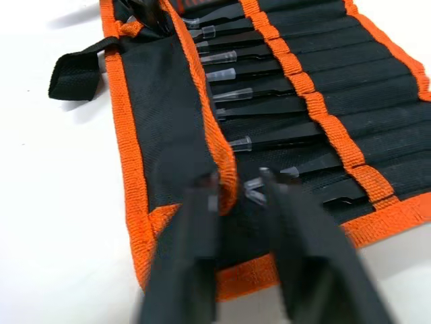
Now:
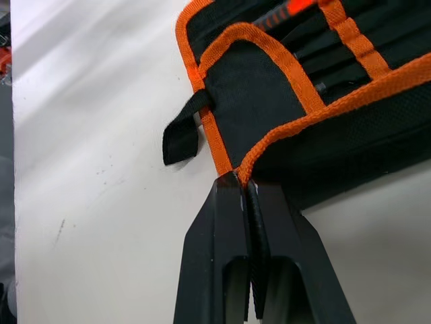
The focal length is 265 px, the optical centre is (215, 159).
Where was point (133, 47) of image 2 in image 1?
out of view
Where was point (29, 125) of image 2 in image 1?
out of view
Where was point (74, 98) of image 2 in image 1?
out of view
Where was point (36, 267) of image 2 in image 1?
out of view
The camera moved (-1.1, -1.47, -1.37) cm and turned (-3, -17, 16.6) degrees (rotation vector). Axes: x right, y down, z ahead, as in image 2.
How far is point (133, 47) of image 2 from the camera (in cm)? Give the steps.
In image 1: out of view, so can't triangulate
Depth ≈ 22.2 cm
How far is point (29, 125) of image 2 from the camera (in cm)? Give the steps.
In image 1: out of view, so can't triangulate
Depth ≈ 24.3 cm
